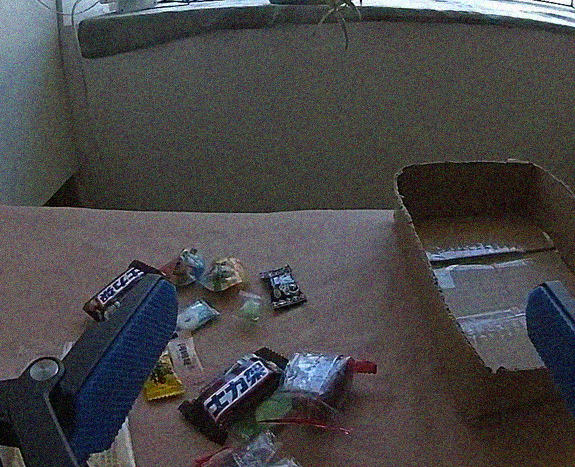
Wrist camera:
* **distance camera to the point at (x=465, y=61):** 70.6 cm.
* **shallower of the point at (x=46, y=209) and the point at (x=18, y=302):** The point at (x=18, y=302).
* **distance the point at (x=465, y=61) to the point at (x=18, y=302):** 80.3 cm.
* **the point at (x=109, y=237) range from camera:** 43.4 cm.
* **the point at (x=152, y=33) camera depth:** 71.5 cm.
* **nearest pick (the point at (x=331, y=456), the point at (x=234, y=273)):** The point at (x=331, y=456).
